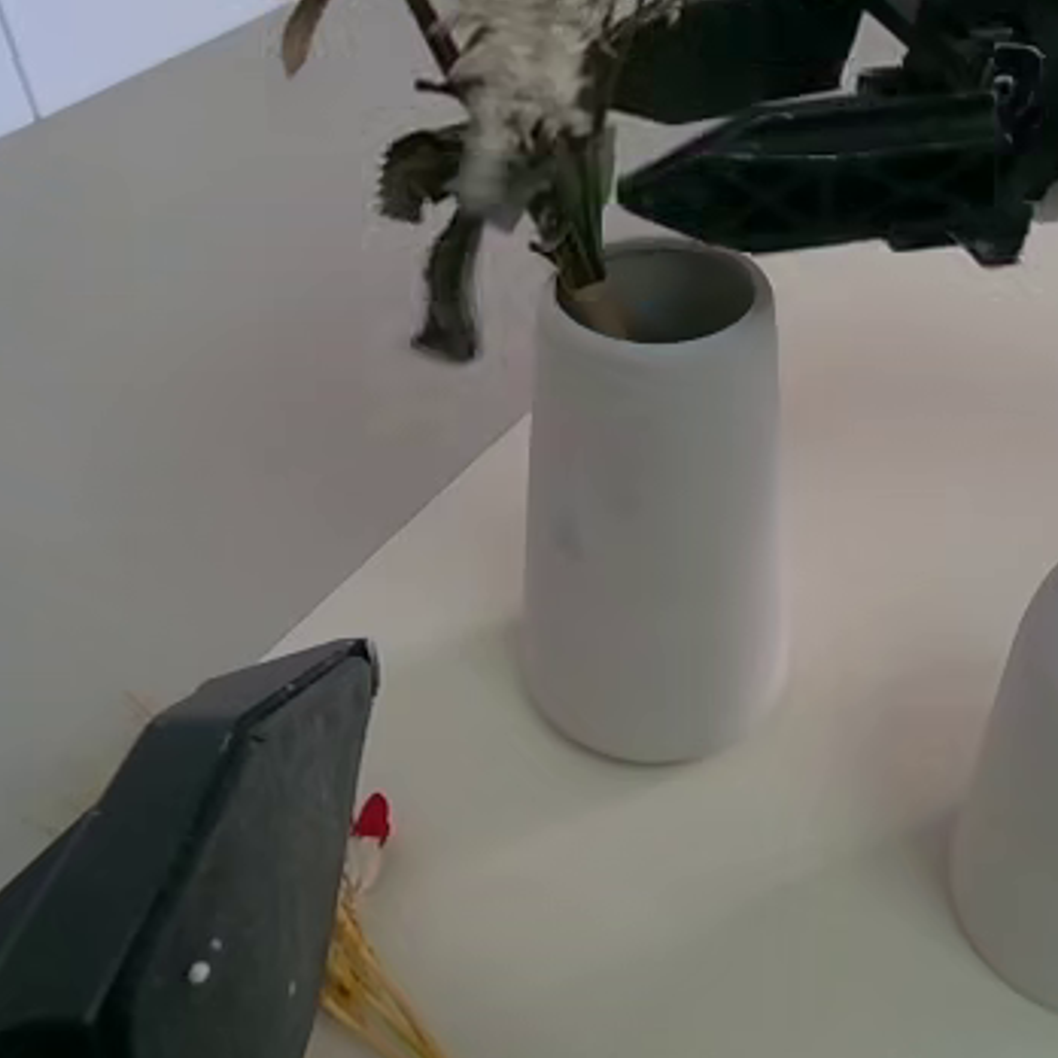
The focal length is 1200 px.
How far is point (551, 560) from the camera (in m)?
0.314
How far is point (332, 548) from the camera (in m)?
0.420
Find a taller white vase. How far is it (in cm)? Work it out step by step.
Location: (658, 630)
Opposite edges: (530, 501), (779, 501)
Size in pixels = 779 - 530 = 249 px
True size ≈ 6.5 cm
Depth = focal length · true size / size in pixels = 1200 · 6.5 / 249 = 31.3 cm
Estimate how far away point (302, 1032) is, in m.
0.082
